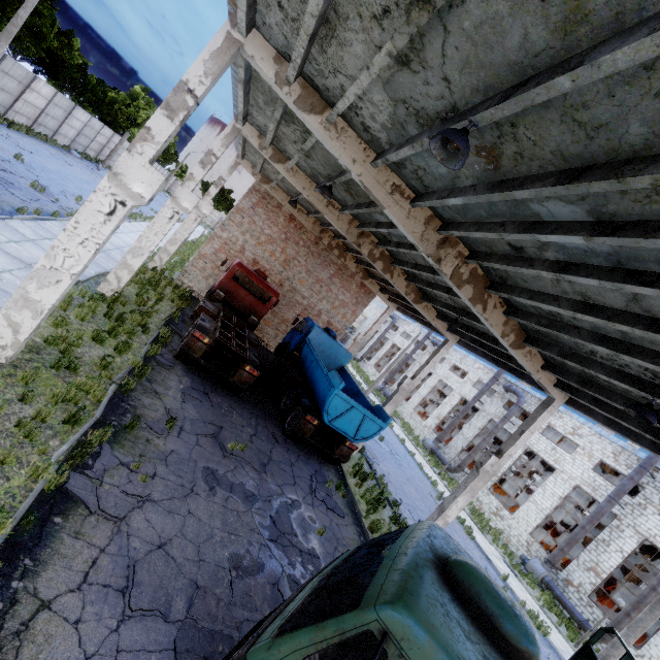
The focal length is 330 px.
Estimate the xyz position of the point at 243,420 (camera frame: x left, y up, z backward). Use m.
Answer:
(3.05, -3.19, -11.68)

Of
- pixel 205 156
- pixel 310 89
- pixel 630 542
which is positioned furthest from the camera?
pixel 630 542

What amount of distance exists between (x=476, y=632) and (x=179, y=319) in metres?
15.1

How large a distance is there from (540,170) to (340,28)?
3389mm

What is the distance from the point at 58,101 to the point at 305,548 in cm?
3463

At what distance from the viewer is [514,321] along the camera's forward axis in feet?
31.1

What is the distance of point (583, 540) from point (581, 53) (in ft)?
162

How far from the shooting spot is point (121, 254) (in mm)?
16875

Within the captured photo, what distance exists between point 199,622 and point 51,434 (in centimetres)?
414

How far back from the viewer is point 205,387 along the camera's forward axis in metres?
11.7

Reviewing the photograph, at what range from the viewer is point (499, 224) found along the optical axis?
6.23 m

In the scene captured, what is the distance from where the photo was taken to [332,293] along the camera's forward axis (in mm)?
22297

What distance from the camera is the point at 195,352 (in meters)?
11.4

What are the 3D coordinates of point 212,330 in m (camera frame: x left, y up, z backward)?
(4.42, -0.02, -12.46)

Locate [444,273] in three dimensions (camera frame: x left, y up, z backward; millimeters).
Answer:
(-2943, 1438, -8445)

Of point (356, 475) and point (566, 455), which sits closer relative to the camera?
point (356, 475)

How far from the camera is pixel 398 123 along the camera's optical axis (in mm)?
5668

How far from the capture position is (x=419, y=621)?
2.65 meters

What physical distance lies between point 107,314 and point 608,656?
22569 millimetres

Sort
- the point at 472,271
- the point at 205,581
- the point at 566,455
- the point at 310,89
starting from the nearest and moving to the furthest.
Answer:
the point at 205,581 → the point at 310,89 → the point at 472,271 → the point at 566,455

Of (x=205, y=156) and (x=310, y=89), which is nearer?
(x=310, y=89)

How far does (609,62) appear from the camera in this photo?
2.56 metres

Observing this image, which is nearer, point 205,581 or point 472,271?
point 205,581
